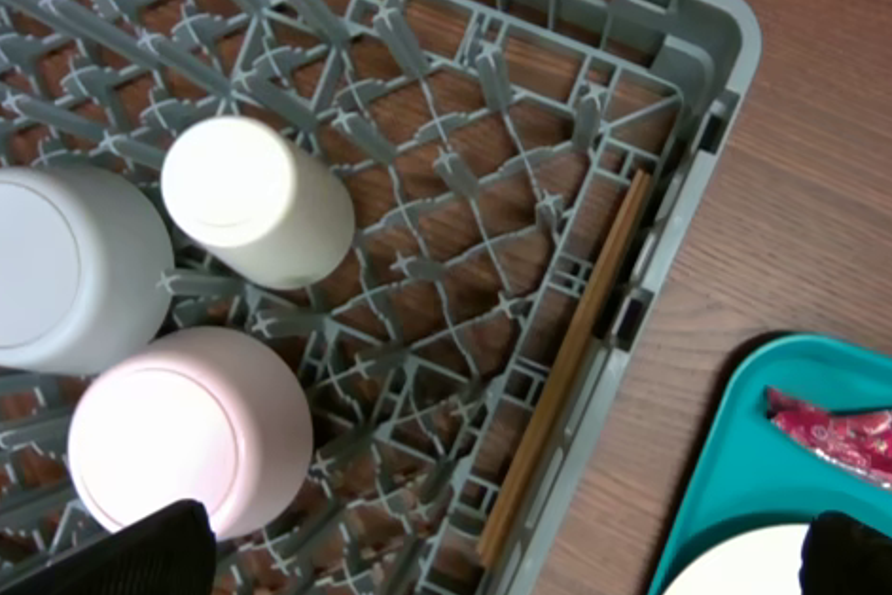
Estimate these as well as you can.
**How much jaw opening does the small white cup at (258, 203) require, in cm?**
6.1 cm

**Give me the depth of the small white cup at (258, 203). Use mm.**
262 mm

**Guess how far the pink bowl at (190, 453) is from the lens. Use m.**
0.291 m

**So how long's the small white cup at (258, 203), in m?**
0.101 m

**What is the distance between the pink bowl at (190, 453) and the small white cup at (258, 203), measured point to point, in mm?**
126 mm

